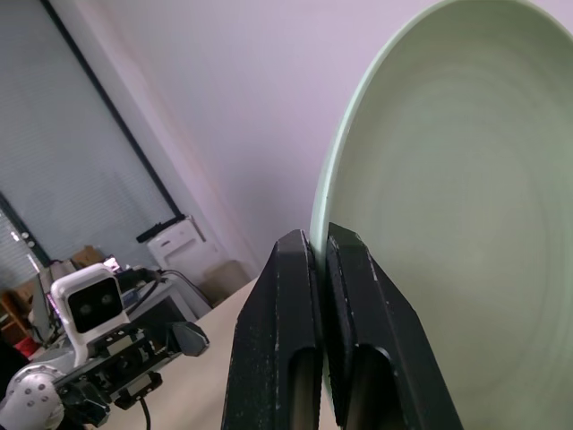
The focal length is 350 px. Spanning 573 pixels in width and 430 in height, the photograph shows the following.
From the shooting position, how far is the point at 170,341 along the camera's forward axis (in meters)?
0.301

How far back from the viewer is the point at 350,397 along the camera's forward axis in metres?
0.065

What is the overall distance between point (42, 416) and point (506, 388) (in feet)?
1.287

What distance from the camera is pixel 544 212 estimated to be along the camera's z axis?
0.158 metres

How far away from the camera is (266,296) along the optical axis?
6.9cm

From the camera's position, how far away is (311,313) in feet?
0.212

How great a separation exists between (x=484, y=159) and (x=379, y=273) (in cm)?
10.4

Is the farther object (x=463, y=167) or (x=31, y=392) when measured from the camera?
(x=31, y=392)

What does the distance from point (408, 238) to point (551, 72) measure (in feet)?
0.326

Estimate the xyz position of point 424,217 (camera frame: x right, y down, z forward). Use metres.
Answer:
(0.053, 0.000, 0.130)

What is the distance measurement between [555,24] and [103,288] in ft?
1.115

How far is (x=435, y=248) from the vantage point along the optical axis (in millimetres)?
132

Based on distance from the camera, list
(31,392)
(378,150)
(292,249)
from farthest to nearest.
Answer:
(31,392) → (378,150) → (292,249)

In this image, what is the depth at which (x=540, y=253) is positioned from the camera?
0.513ft

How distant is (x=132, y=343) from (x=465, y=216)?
27.3 centimetres

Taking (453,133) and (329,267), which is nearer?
(329,267)

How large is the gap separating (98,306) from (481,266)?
0.294m

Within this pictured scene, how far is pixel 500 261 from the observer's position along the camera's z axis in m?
0.147

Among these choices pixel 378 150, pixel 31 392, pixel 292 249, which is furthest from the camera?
pixel 31 392

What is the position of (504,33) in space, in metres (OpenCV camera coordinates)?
(0.084, -0.070, 0.132)

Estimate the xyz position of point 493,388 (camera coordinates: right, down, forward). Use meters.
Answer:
(0.084, 0.068, 0.139)

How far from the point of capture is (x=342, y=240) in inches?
3.15
